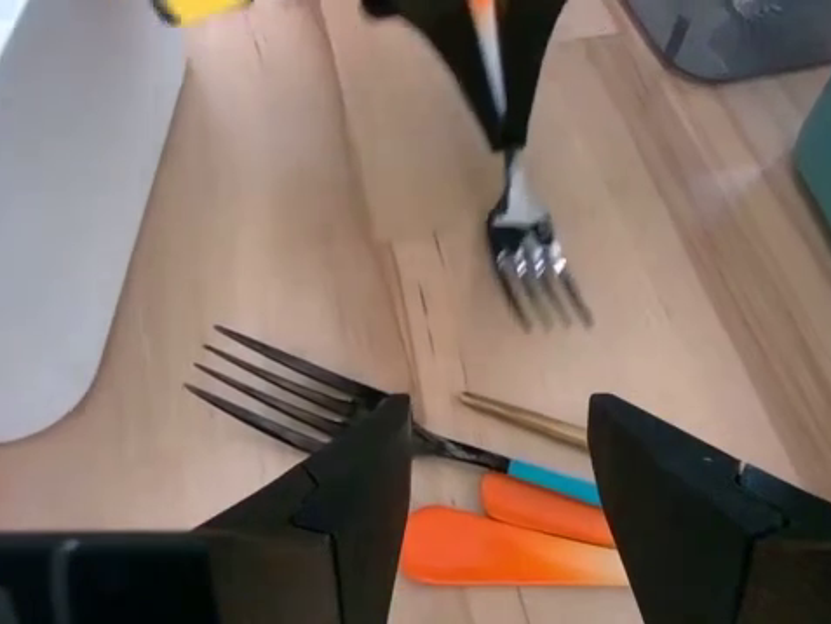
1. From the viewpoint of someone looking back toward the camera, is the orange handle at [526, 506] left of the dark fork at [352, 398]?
Yes
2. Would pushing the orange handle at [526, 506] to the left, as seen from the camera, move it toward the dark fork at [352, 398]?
Yes
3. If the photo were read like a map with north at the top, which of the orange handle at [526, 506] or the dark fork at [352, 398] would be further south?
The orange handle
